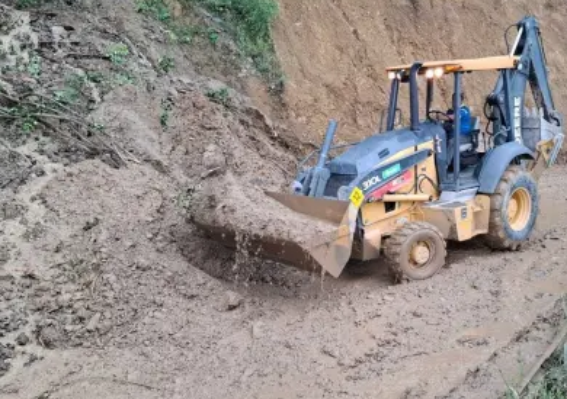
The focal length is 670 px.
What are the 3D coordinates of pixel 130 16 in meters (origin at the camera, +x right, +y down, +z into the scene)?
(-2.29, -2.75, 10.48)

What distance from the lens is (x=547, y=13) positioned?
14.3 m

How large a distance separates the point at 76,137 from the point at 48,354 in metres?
3.17

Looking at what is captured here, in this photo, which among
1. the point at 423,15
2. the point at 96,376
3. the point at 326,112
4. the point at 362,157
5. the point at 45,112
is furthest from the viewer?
the point at 423,15

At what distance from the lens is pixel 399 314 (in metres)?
6.11

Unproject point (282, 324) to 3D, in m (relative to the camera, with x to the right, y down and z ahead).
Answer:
(0.00, 1.13, 6.06)

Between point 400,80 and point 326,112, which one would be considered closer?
point 400,80

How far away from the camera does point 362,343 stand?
566 cm

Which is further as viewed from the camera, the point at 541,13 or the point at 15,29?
the point at 541,13

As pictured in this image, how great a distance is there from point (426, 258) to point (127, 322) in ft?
9.90

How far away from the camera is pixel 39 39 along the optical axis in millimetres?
8949

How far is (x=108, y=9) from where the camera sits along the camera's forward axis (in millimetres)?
10288

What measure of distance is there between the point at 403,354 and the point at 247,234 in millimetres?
1875

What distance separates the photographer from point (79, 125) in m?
8.04

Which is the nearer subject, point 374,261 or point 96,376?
point 96,376

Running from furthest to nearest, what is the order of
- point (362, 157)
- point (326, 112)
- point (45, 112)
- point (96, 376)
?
point (326, 112) > point (45, 112) > point (362, 157) > point (96, 376)

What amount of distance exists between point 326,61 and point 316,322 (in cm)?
660

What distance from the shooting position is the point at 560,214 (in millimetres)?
9046

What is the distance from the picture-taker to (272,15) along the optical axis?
11235 mm

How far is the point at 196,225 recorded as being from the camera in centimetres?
693

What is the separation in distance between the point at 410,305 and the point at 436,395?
158 cm

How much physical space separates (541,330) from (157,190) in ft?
14.4

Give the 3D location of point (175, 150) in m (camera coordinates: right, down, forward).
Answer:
(-1.35, -0.62, 8.61)
